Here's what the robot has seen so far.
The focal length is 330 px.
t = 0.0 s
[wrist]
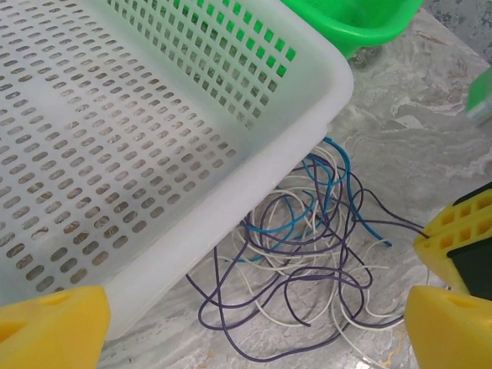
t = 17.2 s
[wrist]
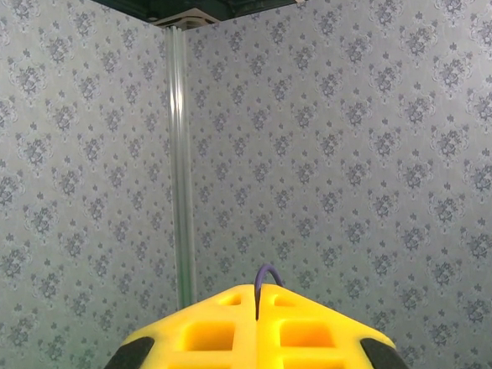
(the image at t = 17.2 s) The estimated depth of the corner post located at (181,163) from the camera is 91.8 cm.
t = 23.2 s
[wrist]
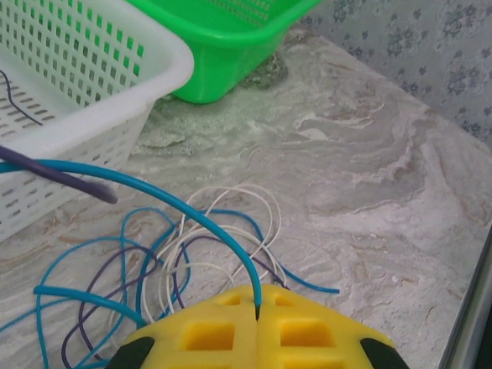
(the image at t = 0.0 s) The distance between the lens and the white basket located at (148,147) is 26.1 cm.
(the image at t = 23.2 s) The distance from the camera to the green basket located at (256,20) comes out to 45.6 cm.
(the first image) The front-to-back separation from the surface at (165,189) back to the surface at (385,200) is 5.6 cm.
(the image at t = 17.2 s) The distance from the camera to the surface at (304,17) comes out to 71.3 cm.
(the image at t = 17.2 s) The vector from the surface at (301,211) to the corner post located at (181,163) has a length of 35.9 cm.
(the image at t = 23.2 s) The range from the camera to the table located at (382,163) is 36.3 cm.
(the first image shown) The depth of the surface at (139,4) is 27.9 cm.
